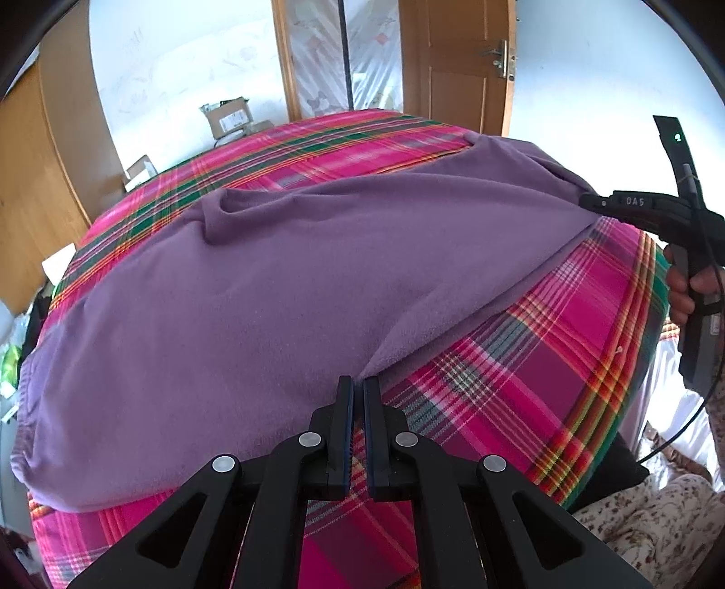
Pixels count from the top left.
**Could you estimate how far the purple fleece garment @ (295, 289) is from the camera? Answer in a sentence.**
I'd estimate 153 mm.

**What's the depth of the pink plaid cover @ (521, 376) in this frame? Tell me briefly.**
About 126 mm from the camera.

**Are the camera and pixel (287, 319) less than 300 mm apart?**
Yes.

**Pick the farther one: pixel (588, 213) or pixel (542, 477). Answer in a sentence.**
Pixel (588, 213) is the more distant one.

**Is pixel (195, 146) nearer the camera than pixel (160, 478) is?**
No.

